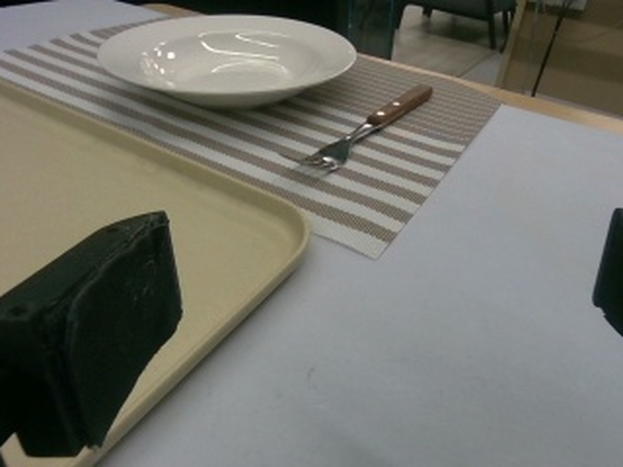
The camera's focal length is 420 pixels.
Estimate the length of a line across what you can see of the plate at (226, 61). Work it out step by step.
Actual span ≈ 19.6 cm
Edges: (102, 62), (353, 62)
Apparent span = 353 − 102 = 251 px
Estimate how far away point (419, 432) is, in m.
0.154
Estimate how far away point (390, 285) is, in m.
0.212
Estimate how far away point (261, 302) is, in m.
0.197
